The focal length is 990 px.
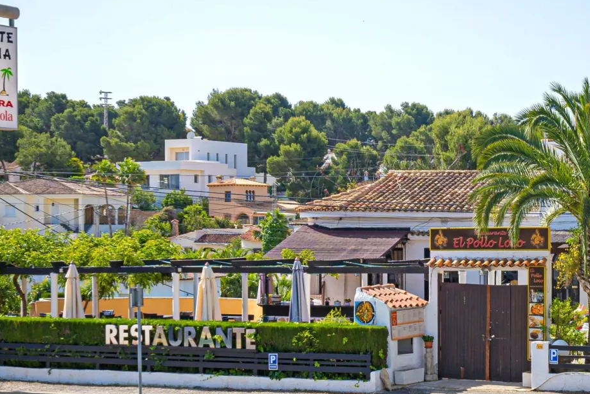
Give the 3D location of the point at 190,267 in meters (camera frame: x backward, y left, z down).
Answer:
(-28.27, 2.93, 1.99)

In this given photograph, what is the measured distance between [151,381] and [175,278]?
514cm

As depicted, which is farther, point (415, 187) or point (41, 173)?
point (41, 173)

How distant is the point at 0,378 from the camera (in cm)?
2653

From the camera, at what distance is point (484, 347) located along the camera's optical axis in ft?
76.9

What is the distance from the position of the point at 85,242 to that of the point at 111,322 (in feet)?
24.2

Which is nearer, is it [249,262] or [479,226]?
[479,226]

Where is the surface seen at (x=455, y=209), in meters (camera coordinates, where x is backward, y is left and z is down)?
(-36.18, -5.86, 0.44)

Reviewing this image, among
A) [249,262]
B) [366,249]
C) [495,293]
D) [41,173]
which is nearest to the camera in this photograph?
[495,293]

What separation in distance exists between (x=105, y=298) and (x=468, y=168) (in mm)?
41242

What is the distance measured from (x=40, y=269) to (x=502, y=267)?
13.1 m

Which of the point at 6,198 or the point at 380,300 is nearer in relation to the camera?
the point at 380,300

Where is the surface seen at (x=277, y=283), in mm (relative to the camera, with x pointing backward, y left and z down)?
(-38952, 689, 3381)

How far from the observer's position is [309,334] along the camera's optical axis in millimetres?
23804

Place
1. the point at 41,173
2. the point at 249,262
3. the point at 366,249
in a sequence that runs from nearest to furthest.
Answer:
1. the point at 249,262
2. the point at 366,249
3. the point at 41,173

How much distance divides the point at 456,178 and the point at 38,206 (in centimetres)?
3792

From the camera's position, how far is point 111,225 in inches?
2623

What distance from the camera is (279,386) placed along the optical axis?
23.7 meters

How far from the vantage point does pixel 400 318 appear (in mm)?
23398

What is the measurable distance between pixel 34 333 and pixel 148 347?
340 cm

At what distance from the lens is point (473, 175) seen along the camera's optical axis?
1600 inches

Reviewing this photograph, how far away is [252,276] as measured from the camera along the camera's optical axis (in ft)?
142

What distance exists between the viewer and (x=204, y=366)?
24702 mm
